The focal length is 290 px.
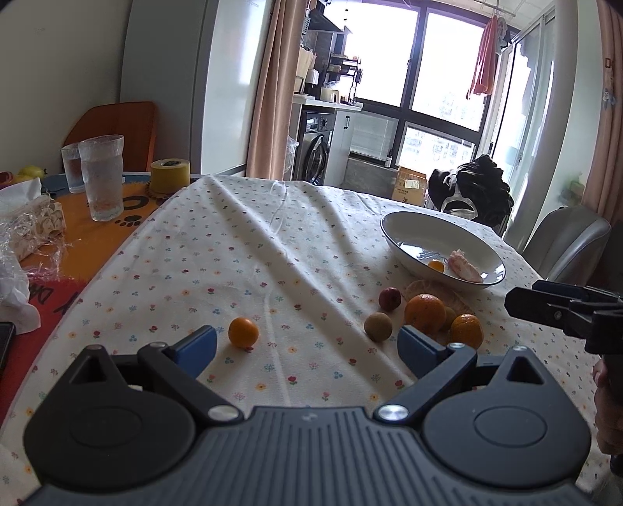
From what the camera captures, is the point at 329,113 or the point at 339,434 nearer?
the point at 339,434

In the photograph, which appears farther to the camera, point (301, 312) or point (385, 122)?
point (385, 122)

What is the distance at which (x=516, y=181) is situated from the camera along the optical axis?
129.9 centimetres

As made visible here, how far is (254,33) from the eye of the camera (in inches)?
35.99

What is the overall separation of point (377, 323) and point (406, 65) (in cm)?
302.4

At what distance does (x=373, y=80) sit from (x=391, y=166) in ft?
3.12

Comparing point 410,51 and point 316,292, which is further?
point 410,51

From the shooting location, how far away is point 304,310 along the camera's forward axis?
0.29 m

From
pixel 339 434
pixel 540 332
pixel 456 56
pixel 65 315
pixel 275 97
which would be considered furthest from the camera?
pixel 456 56

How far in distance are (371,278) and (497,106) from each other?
8.629 feet

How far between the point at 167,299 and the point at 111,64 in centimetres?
130.1

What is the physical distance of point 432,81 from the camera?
2259 mm

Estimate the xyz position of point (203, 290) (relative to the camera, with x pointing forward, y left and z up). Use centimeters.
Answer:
(28.1, 10.7, -3.2)

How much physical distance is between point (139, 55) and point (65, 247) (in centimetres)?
107.0

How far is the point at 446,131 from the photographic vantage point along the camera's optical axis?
7.992ft

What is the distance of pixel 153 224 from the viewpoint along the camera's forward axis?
36.3 cm

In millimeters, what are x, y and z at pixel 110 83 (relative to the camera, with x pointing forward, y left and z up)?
(887, 888, 792)

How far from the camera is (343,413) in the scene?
0.194 ft

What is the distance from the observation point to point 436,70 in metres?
2.18

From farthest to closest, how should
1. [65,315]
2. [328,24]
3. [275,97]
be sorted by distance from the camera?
[328,24]
[275,97]
[65,315]

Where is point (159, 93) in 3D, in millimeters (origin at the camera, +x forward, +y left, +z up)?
(889, 584, 653)

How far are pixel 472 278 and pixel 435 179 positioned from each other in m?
1.07

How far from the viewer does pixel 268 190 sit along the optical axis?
56.7cm
